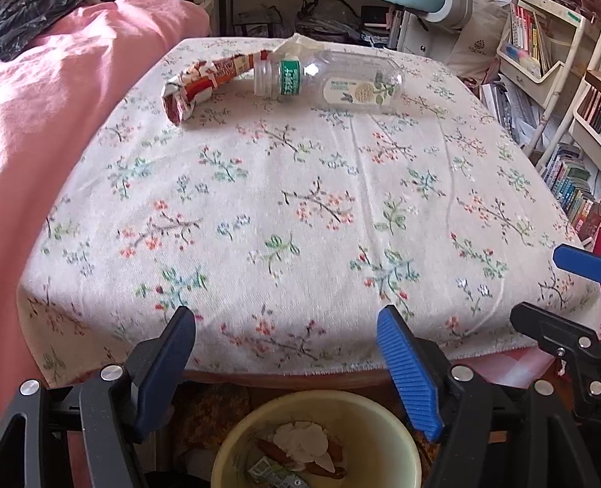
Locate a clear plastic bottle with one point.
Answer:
(332, 82)

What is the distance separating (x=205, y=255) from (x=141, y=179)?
0.313ft

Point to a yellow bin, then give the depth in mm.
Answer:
(317,472), 413 mm

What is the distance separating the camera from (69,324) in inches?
6.68

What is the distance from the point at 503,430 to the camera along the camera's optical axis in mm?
59

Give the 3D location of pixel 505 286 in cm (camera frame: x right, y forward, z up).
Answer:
(14.6, 18.4, -3.1)

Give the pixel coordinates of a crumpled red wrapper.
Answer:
[207,82]

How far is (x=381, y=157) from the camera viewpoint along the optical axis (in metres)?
0.263

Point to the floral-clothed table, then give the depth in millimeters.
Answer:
(287, 216), 210 millimeters

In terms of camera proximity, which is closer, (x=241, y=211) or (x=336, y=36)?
(x=241, y=211)

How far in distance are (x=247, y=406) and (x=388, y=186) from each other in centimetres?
39.3

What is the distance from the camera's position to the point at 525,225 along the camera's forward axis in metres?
0.228

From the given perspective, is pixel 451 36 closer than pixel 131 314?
No

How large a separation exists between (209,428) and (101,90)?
498mm

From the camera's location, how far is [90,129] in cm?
25.5

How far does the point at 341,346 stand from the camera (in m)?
0.178

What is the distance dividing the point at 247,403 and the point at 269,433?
72 mm

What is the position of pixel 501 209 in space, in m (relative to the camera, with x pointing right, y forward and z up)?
(0.184, 0.238, 0.030)

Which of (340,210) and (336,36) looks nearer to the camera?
(340,210)

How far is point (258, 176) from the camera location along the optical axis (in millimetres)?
231

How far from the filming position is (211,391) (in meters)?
0.442
